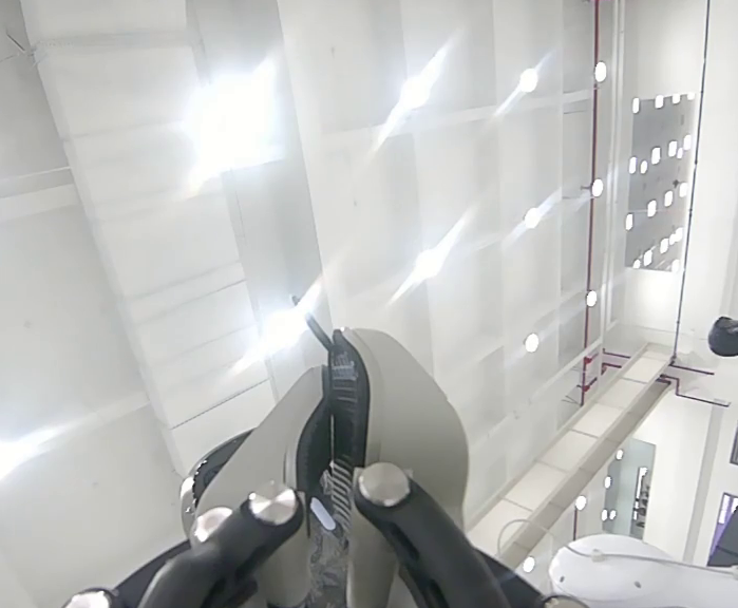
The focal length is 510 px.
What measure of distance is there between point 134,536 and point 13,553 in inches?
46.92

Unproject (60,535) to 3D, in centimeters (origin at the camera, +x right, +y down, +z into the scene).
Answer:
(-299.2, 226.8, 439.8)

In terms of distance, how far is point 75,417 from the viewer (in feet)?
14.710

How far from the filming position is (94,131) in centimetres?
410.6

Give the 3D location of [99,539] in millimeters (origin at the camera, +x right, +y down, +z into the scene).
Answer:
(-2721, 2420, 4660)

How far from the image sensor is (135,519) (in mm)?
4915

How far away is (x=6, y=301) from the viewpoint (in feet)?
13.305

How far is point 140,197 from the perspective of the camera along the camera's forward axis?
4.416m

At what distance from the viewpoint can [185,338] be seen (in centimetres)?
480.9

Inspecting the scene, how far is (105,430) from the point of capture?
15.341 ft

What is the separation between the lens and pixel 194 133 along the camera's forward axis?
470.5 cm

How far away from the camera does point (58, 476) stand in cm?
438.4

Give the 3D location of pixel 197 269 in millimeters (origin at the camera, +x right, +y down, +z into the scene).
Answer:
(-1602, -339, 4839)
